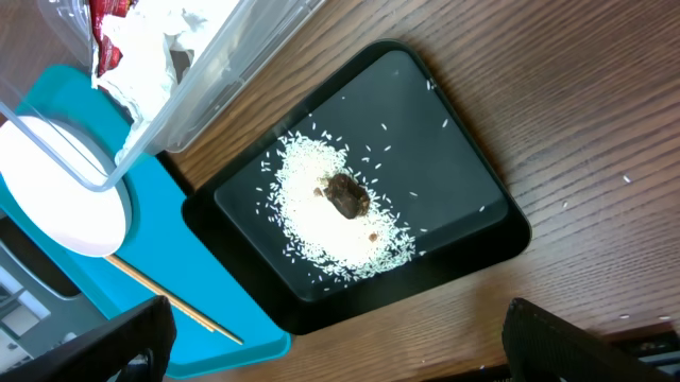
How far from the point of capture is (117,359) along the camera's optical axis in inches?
2.84

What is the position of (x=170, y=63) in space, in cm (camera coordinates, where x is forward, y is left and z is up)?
(26.3, 12.8, 9.7)

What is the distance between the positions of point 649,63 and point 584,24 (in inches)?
1.85

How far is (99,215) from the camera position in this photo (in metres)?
0.432

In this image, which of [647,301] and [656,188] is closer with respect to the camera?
[656,188]

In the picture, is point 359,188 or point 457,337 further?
point 457,337

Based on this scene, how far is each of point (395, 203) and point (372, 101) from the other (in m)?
0.092

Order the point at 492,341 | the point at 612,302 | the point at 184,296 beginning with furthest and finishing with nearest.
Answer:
the point at 184,296 → the point at 492,341 → the point at 612,302

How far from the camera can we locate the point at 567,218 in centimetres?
27.2

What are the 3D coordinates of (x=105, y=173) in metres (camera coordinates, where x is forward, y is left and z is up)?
(0.363, 0.246, 0.017)

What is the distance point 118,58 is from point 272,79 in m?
0.126

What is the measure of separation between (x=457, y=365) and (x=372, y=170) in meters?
0.238

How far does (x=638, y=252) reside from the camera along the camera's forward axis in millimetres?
267

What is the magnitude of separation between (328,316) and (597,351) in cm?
32.2

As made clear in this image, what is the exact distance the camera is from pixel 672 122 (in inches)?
8.87

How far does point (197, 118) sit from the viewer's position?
317mm

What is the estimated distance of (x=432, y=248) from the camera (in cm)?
31.7

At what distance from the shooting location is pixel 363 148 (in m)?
0.294

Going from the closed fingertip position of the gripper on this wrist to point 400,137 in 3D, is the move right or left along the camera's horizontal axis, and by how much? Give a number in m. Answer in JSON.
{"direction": "right", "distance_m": 0.051}

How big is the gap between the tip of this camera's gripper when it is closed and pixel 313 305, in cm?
31.0

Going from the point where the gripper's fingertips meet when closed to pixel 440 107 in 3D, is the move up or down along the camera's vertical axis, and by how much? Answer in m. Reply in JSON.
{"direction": "up", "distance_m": 0.097}

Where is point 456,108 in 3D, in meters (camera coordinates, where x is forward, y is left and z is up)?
(0.261, -0.090, 0.061)

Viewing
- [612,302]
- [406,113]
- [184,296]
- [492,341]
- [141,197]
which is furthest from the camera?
[184,296]

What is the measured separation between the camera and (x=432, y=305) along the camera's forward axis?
34.9 cm

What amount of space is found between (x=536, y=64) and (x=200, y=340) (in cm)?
52.3

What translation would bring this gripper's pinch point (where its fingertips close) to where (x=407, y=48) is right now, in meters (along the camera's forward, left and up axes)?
(0.152, -0.051, 0.137)

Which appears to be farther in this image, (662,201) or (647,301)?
(647,301)
